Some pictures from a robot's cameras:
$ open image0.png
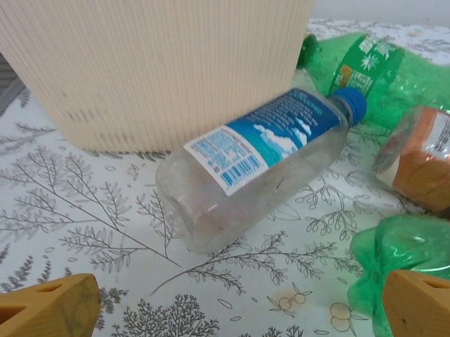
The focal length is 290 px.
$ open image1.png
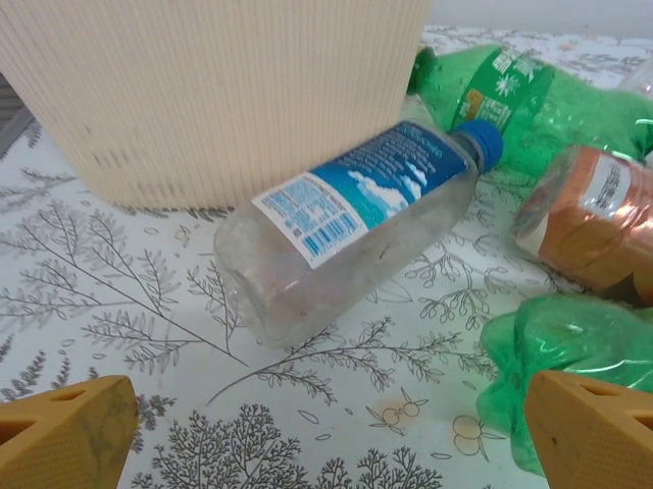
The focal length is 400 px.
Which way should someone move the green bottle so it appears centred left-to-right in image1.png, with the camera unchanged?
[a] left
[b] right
a
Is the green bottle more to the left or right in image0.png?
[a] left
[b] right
b
